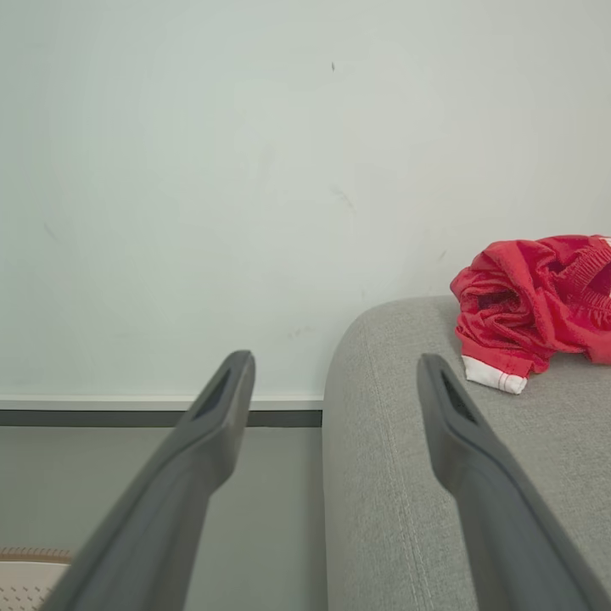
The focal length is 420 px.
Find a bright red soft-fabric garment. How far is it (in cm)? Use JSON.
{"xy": [540, 311], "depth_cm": 33.9}
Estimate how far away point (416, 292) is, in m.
0.684
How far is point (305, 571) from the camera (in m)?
0.566
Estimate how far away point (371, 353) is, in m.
0.441
